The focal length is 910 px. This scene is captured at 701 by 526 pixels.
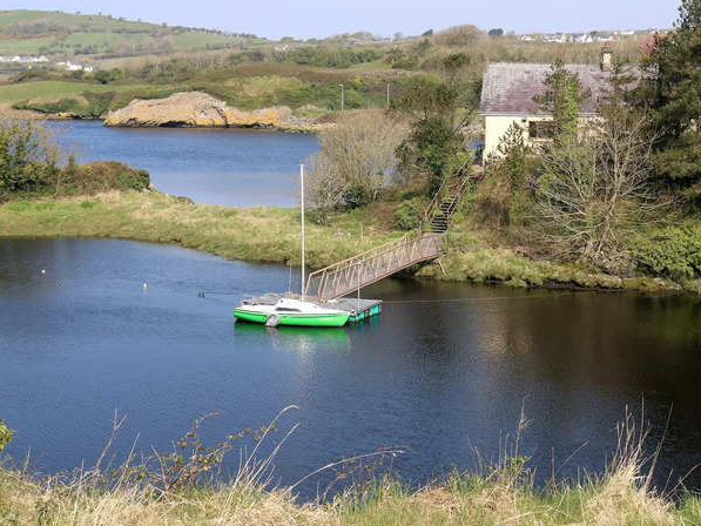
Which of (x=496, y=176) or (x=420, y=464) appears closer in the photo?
(x=420, y=464)

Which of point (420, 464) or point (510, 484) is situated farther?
point (420, 464)

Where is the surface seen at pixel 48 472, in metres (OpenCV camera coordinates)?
(-6.43, 4.47, 19.47)

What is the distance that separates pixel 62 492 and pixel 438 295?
2584cm

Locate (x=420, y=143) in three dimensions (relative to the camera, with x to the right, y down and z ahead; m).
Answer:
(3.47, -5.86, 44.59)

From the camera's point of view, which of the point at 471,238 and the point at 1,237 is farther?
the point at 1,237

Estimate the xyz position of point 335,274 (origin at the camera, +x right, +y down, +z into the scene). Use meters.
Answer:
(-0.59, 0.43, 35.01)

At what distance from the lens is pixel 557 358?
92.9 feet

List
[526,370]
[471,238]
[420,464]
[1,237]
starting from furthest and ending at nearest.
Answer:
[1,237]
[471,238]
[526,370]
[420,464]

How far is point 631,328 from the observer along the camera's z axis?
104 feet

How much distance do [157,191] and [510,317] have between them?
28.3 meters

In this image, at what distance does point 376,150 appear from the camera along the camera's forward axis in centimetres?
4694

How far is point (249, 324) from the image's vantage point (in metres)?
31.9

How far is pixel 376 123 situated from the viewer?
48.9m

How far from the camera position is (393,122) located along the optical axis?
49593 mm

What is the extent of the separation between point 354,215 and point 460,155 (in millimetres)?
6198

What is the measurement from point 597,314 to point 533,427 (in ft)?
38.6

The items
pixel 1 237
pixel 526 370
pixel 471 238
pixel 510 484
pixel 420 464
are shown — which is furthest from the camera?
pixel 1 237

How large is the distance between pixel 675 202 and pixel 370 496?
28724 mm

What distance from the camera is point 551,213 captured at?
3819 cm

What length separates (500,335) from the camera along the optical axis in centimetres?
3076

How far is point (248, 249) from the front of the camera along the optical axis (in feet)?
140

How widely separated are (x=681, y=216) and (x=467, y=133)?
59.3ft
